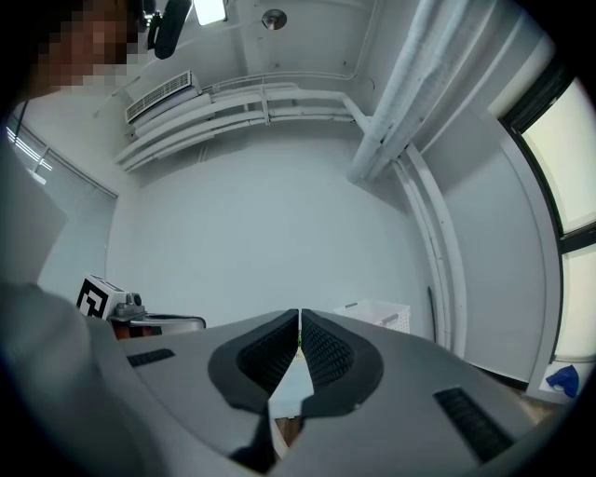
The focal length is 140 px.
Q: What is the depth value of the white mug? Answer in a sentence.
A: I can't tell, because I don't see any white mug.
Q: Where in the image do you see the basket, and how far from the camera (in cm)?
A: <378, 315>, 71 centimetres
